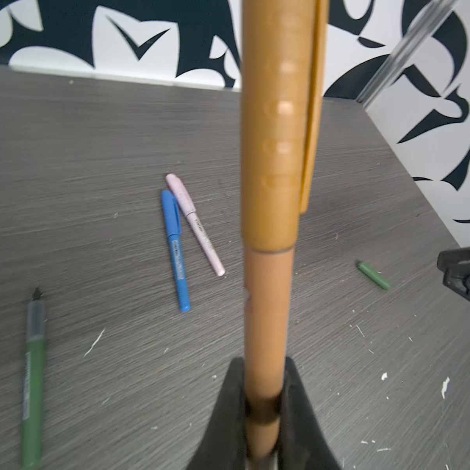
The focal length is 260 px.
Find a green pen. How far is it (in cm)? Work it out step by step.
Position in the image: (363, 266)
Edge pixels: (357, 261), (389, 288)
Apparent size = √((389 - 357)² + (288 - 261)²) = 42 px
Actual size ≈ 6.5 cm
Depth = focal length · actual size / apparent size = 260 · 6.5 / 42 = 40.2 cm
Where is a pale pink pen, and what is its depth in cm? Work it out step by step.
Position in the image: (175, 185)
Edge pixels: (169, 174), (224, 274)
Apparent size = √((224 - 169)² + (274 - 174)²) = 114 px
Actual size ≈ 14.1 cm
Depth = focal length · actual size / apparent size = 260 · 14.1 / 114 = 32.2 cm
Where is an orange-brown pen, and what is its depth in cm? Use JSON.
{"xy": [285, 26], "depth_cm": 4.1}
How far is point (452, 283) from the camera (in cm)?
19.6
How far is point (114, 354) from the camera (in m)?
0.236
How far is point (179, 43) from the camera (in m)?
0.424
